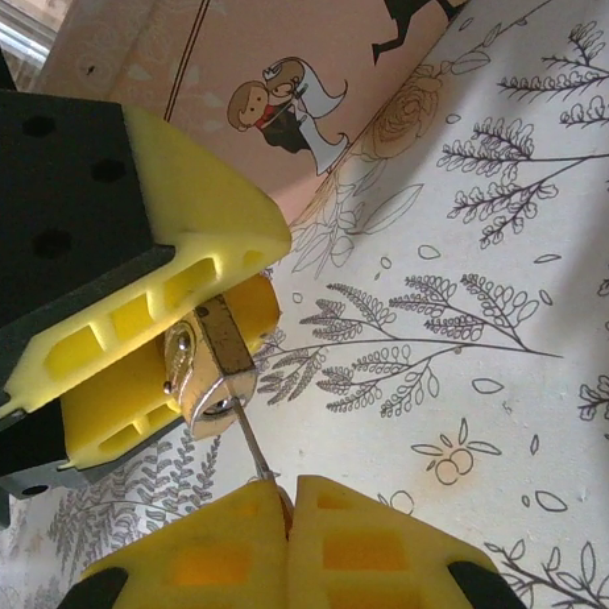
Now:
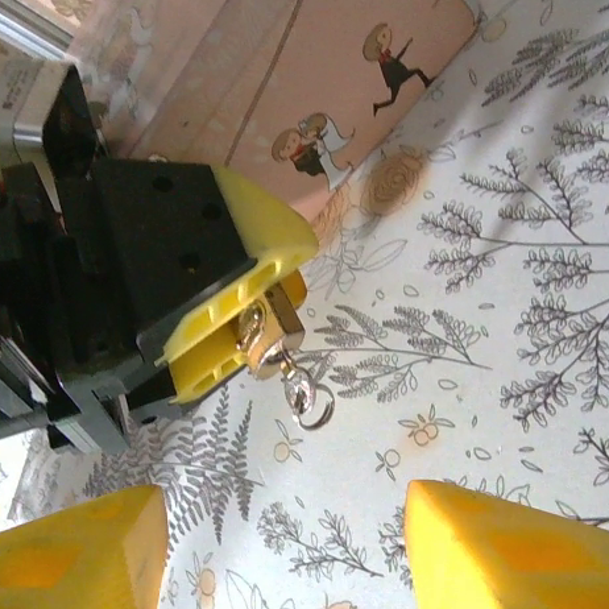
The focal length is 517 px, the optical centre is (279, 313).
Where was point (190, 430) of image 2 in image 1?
[155, 459]
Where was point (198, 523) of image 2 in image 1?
hidden
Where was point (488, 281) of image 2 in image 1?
[548, 221]
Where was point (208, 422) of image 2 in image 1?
[174, 449]
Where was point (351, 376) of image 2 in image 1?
[345, 381]
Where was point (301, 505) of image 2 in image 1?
hidden
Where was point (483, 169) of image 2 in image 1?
[532, 65]
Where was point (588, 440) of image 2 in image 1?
out of view
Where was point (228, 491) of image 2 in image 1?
hidden
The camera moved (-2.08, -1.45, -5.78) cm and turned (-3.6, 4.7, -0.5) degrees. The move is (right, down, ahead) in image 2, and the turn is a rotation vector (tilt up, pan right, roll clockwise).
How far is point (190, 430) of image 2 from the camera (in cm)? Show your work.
In image 1: (155, 459)
Lens distortion: small
With the camera's turn undone = (155, 459) rotated by (3.6, -4.7, 0.5) degrees = (110, 426)
Disparity in x = 110 - 190 = -80 px
Pixels from centre = 110 - 279 = -169 px
Depth = (focal length × move right - pixels from centre × move ahead) / disparity = (517 × (-2.08) - (-169) × (-5.78)) / (-80) = (-1075.36 - 976.82) / (-80) = -2052.18 / (-80) = 25.7 cm
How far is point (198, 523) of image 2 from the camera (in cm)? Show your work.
In image 1: hidden, so can't triangulate
Depth by eye ≈ 23.1 cm
